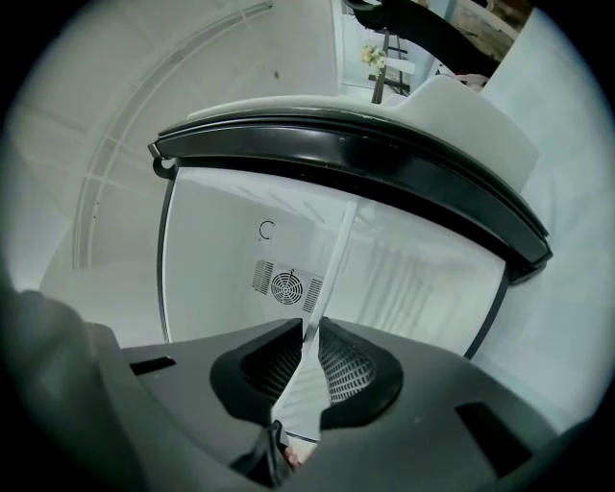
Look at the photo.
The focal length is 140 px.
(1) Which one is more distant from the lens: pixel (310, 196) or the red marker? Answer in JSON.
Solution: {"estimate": null}
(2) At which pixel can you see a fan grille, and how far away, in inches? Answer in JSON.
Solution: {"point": [285, 285], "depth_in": 14}
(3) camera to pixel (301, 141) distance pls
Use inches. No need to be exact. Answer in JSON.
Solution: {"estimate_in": 3}
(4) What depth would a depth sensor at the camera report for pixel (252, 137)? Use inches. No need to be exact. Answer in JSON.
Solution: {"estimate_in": 3}
